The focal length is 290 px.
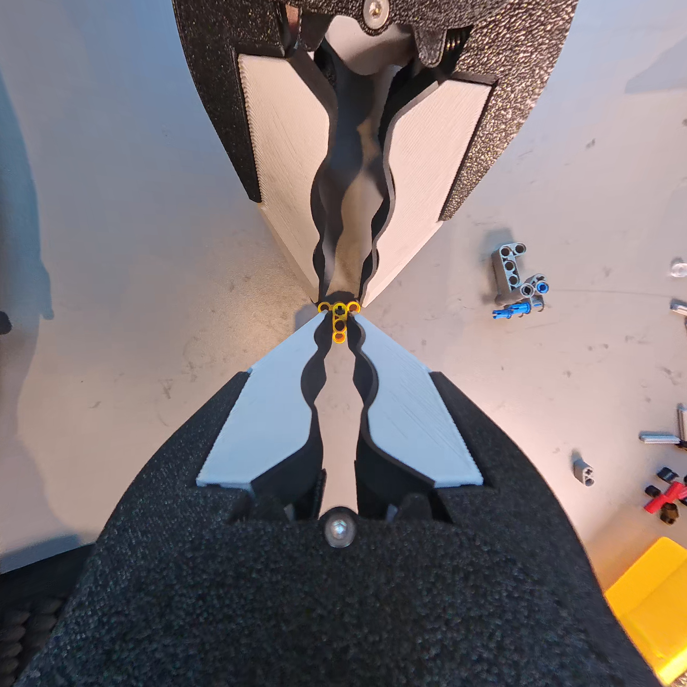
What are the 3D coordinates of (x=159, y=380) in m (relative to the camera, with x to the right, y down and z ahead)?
(-0.111, 0.022, 0.173)

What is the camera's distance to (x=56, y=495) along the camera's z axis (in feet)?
0.612

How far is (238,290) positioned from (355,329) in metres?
0.079

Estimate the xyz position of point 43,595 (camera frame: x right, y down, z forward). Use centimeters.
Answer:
(-18.8, 15.8, 18.0)

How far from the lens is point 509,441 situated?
7.2 cm

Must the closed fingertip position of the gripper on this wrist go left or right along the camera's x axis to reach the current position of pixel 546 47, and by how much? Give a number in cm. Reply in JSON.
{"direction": "right", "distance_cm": 5.0}

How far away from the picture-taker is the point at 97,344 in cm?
16.7

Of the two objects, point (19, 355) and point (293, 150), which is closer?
point (293, 150)

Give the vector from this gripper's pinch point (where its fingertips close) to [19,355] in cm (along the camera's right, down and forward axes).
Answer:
(-18.7, 2.2, 1.4)

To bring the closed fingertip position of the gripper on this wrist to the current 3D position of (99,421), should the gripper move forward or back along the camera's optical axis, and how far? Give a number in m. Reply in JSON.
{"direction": "forward", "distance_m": 0.024}

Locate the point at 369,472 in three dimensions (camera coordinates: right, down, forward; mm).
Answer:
(7, 33, 74)

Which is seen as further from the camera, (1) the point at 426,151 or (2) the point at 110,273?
(2) the point at 110,273

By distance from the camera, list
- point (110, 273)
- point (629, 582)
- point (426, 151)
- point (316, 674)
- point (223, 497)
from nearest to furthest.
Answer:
point (316, 674) < point (223, 497) < point (426, 151) < point (110, 273) < point (629, 582)

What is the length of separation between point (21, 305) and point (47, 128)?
0.093 m

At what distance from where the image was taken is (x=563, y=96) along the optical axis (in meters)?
0.148

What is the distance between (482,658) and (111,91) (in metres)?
0.234

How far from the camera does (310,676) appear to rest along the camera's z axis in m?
0.037

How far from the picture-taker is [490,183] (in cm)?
15.6

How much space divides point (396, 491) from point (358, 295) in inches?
4.29

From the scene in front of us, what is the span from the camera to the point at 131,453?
183mm

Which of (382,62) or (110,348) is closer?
(382,62)

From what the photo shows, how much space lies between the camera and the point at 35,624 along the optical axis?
0.181 metres

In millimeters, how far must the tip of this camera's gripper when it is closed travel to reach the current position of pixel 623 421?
201

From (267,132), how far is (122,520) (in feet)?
0.349

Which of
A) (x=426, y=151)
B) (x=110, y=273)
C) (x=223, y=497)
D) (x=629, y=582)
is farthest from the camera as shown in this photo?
(x=629, y=582)

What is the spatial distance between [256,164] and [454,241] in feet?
0.371

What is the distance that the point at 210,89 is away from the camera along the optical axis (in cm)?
8.1
